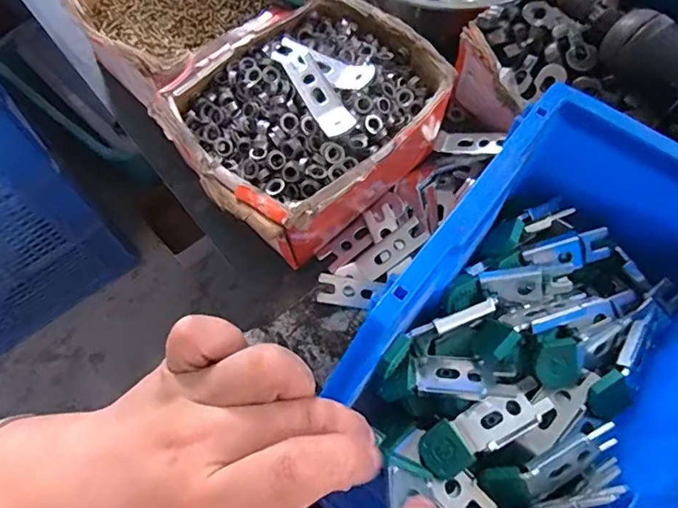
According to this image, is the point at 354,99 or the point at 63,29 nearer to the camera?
the point at 354,99

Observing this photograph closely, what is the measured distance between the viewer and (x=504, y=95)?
336mm

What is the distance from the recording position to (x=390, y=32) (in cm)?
34.9

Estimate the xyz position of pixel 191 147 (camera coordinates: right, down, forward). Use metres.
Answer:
(-0.089, -0.065, 0.302)

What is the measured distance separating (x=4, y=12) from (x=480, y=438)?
3.991 feet

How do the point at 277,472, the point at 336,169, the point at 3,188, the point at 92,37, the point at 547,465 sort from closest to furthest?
1. the point at 277,472
2. the point at 547,465
3. the point at 336,169
4. the point at 92,37
5. the point at 3,188

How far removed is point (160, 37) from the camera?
0.396 metres

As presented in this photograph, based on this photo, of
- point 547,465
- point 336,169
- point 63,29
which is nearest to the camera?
point 547,465

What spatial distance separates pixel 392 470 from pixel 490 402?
0.069 meters

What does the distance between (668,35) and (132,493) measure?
0.353m

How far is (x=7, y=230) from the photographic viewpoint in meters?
0.719

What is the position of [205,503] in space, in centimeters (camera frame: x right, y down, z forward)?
(-4.5, 8.4, 17.6)

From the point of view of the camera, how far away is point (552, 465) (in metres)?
0.257

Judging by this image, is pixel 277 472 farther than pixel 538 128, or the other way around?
pixel 538 128

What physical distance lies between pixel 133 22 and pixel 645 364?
17.12 inches

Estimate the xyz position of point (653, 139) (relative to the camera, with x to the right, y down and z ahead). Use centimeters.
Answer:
(16.9, -6.2, 26.4)

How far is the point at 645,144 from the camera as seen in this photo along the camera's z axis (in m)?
0.265

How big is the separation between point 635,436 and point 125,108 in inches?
16.50

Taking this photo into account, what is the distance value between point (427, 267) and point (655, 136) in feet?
0.499

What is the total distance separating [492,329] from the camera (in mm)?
286

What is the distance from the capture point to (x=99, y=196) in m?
0.951

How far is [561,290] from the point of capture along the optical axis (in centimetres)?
28.9

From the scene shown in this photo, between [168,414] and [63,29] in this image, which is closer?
[168,414]
